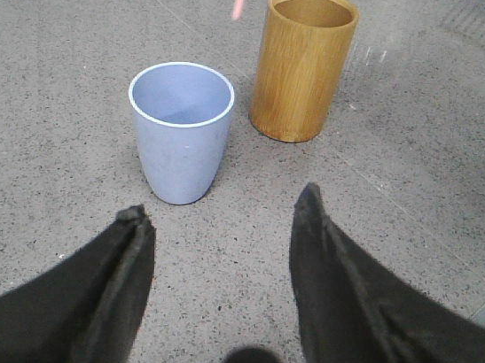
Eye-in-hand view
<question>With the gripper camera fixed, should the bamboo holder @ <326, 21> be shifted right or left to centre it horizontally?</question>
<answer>left</answer>
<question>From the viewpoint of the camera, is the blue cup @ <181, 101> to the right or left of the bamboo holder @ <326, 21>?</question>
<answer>left</answer>
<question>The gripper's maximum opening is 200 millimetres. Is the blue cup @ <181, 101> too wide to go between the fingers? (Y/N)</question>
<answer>N.</answer>
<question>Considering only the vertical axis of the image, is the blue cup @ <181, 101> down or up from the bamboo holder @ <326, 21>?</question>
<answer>down</answer>
